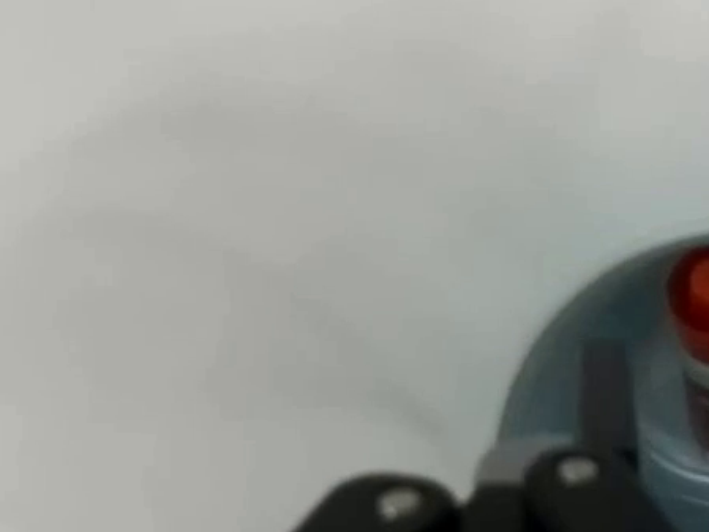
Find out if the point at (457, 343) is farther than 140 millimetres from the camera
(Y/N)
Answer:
Y.
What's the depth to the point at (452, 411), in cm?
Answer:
33.6 centimetres.
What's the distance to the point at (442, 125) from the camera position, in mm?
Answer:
327 millimetres.
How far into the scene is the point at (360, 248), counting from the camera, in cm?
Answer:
33.6 centimetres.
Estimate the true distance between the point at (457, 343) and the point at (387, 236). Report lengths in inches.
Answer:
1.4 inches.
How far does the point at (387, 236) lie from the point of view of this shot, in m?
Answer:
0.334 metres.
